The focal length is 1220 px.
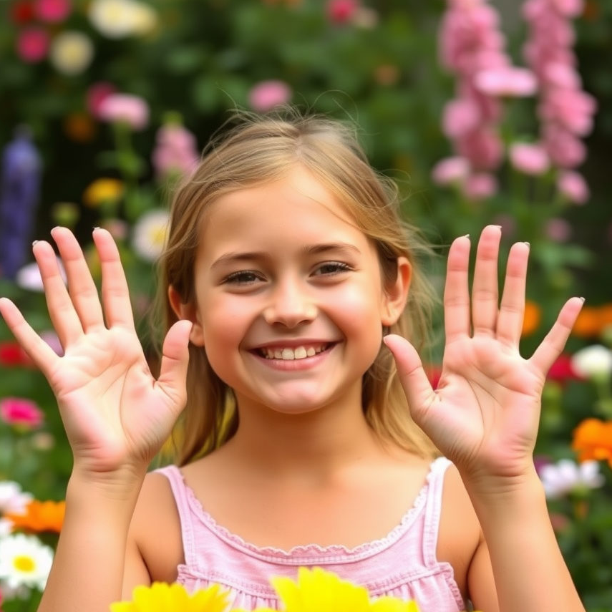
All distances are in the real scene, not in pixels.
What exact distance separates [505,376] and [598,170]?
263cm

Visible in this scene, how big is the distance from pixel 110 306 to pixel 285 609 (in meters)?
0.61

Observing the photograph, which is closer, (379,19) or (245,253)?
(245,253)

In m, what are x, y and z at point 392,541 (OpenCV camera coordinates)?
(0.10, 0.28, 1.44)

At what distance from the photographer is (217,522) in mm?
1476

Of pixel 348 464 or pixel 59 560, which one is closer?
pixel 59 560

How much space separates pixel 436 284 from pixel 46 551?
1336 millimetres

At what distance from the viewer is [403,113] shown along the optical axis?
3.39 meters

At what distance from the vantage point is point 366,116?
3.39 m

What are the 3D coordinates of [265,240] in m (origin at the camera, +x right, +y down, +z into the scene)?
(-0.05, -0.07, 1.37)

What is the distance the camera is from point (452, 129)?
2953mm

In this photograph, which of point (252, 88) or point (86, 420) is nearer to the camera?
point (86, 420)

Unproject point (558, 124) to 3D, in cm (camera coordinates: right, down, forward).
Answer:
(62, -44, 298)

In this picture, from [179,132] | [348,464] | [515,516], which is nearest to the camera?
[515,516]

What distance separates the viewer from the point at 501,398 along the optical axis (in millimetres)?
1285

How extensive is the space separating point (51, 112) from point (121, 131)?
0.83 m

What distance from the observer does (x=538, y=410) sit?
1.28 metres

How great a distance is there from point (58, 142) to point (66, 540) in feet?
9.54

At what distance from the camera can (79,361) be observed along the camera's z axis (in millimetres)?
1315

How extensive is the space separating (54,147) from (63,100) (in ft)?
0.58

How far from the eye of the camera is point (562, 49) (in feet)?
9.82

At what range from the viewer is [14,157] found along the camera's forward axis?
3124 millimetres

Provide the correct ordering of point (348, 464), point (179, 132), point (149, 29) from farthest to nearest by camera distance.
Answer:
1. point (149, 29)
2. point (179, 132)
3. point (348, 464)
